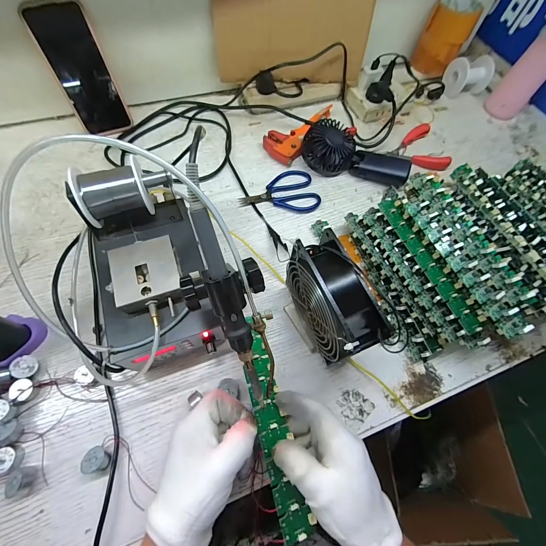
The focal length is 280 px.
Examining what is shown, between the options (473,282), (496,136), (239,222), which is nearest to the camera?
(473,282)

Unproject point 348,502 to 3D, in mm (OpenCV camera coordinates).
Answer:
(61, 185, 223)

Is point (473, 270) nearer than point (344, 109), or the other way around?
point (473, 270)

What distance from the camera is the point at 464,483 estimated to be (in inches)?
29.40

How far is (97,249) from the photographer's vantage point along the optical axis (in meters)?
0.315

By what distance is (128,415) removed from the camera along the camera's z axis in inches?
12.12

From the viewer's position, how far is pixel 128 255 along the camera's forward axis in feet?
0.935

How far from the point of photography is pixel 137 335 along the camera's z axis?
0.278m

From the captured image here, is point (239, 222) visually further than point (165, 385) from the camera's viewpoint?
Yes

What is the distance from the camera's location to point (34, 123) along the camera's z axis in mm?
478

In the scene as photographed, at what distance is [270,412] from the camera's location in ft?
0.887

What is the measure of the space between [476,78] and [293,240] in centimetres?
53.6

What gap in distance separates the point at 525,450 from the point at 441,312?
1.025 metres

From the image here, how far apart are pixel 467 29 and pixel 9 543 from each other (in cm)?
95.7

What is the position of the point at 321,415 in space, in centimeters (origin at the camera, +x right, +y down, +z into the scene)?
(4.4, 13.0, 25.3)

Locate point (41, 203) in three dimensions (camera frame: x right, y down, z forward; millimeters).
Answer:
(-347, -104, 415)

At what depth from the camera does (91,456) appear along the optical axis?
0.902 feet

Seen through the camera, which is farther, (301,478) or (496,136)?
(496,136)

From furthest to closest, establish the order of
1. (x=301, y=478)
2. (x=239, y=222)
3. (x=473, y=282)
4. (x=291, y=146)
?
(x=291, y=146) → (x=239, y=222) → (x=473, y=282) → (x=301, y=478)

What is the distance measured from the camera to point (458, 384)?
340mm

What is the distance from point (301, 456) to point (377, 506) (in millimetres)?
71

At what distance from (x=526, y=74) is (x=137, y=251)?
2.306ft

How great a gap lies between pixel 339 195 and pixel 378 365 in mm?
269
